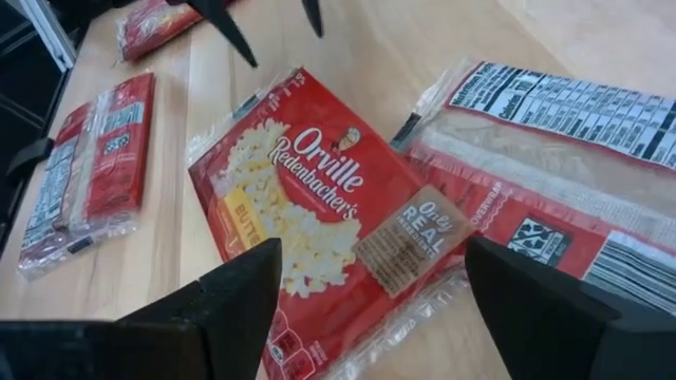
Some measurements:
the label-up bag at [549, 137] camera range - 14.3 centimeters
wrist image vertical delta from the tool axis to the label-up bag at [549, 137] - up: 2.7 centimeters
end effector lateral offset to the label-up bag at [549, 137] - right: 7.8 centimeters
